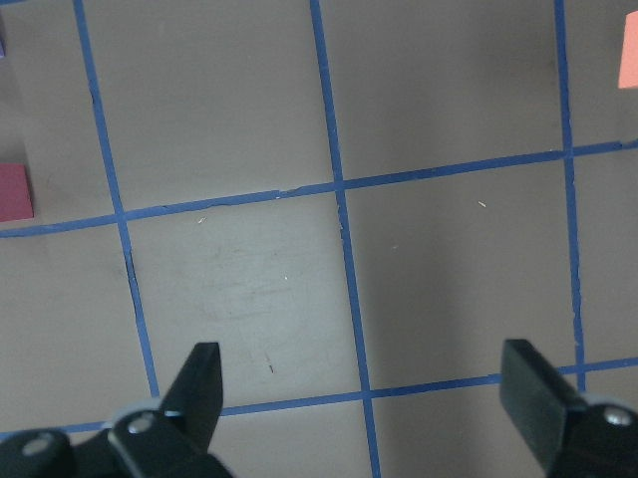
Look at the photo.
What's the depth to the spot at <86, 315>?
Maybe 20.6 in.
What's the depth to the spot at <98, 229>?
Maybe 20.0 in.
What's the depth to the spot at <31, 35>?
Maybe 18.9 in.
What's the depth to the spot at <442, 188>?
Maybe 19.4 in.
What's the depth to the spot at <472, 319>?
Maybe 20.2 in.
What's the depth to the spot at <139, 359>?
Maybe 20.8 in.
